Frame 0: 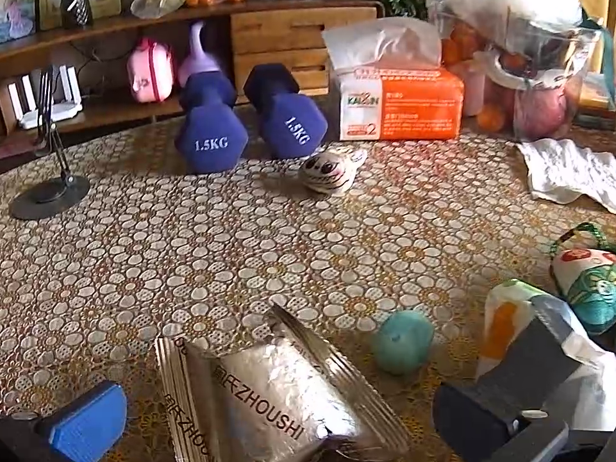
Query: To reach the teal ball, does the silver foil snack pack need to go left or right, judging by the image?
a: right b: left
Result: a
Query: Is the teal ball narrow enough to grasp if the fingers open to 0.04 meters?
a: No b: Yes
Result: b
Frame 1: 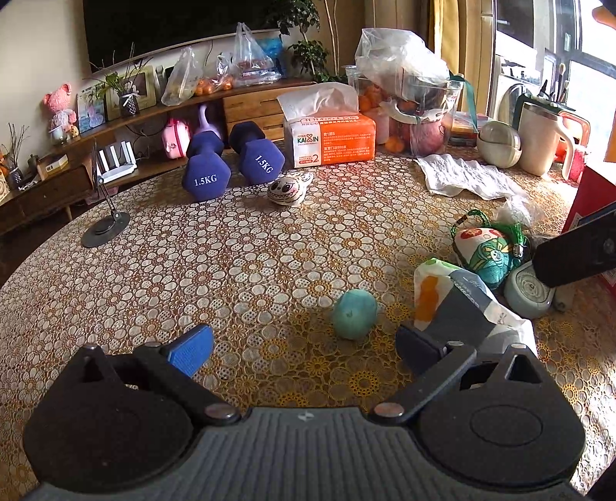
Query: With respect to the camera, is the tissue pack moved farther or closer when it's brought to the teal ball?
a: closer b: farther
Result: a
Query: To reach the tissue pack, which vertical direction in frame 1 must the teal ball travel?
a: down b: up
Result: b
